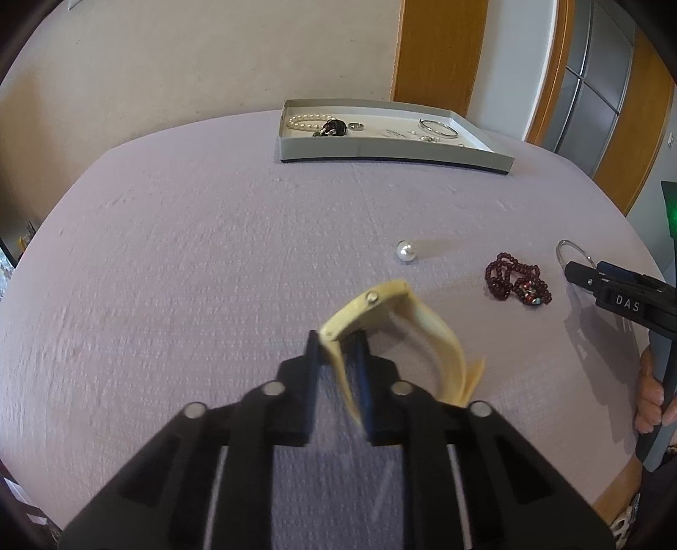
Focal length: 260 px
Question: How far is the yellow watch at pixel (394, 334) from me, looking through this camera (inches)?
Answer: About 5.2 in.

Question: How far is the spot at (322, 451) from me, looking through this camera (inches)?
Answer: About 3.7 in.

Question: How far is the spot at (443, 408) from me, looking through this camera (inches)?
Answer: About 2.8 in.

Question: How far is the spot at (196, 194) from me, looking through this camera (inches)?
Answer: About 8.2 in.

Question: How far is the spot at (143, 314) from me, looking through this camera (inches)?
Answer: About 5.0 in.

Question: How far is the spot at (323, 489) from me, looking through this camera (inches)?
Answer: About 3.3 in.

